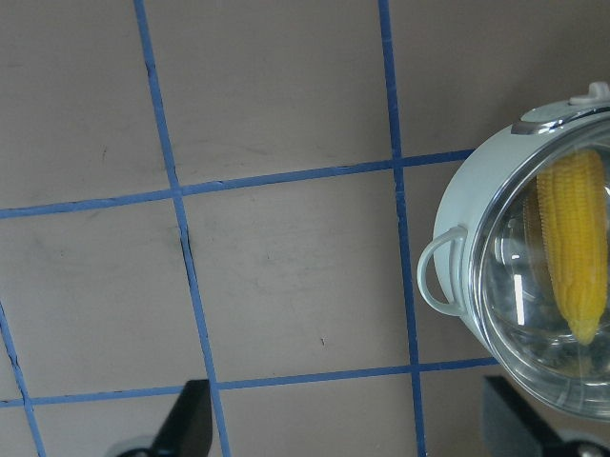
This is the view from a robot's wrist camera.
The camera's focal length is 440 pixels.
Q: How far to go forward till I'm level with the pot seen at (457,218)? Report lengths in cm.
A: About 22.5 cm, forward only.
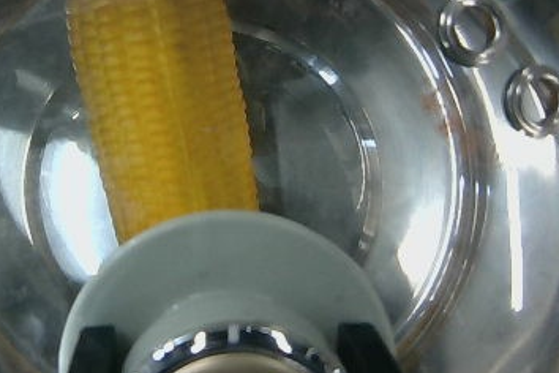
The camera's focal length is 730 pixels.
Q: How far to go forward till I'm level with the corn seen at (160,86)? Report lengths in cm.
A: About 6.2 cm, forward only.
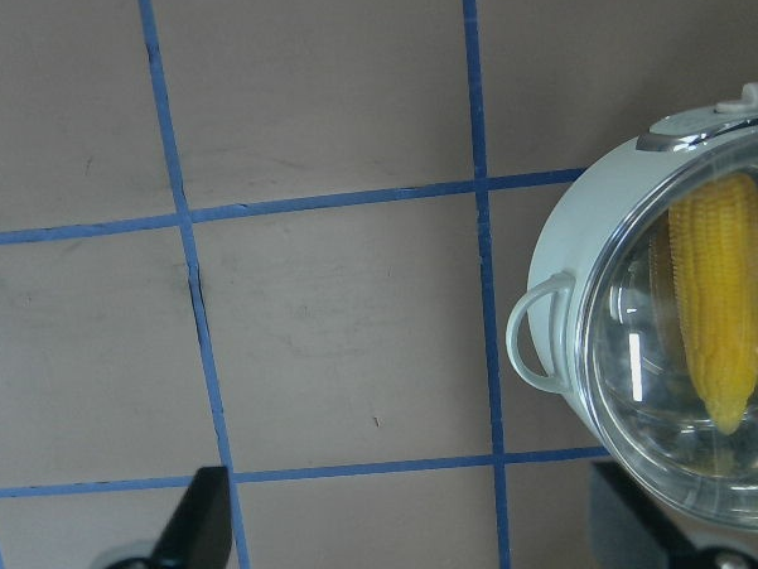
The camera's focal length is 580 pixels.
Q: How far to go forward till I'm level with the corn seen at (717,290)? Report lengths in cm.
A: About 21.5 cm, forward only.
